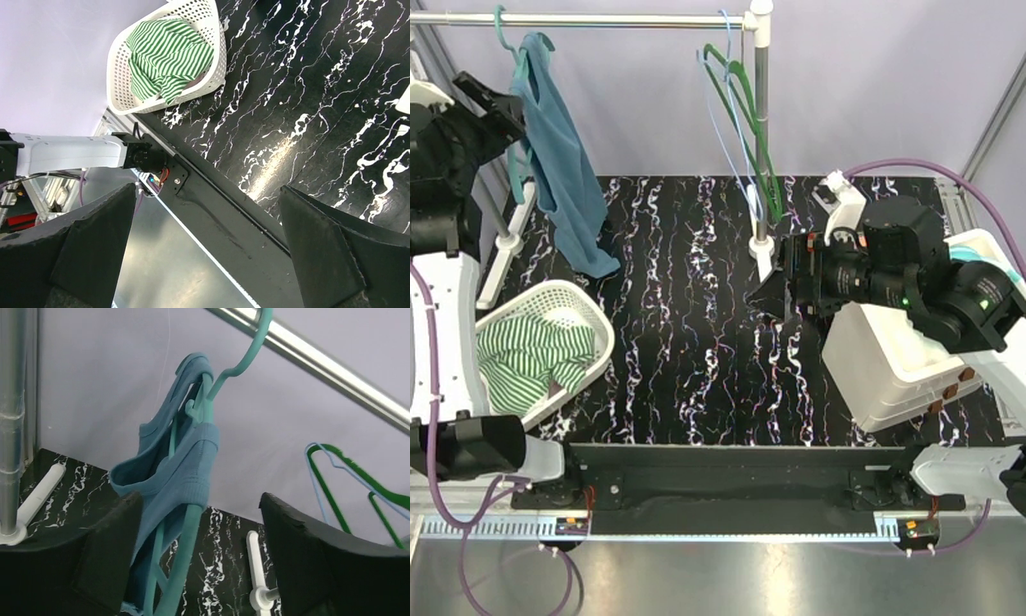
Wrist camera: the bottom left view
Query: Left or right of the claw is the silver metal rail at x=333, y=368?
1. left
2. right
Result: 2.
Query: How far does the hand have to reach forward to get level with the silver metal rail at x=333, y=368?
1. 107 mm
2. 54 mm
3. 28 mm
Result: 1.
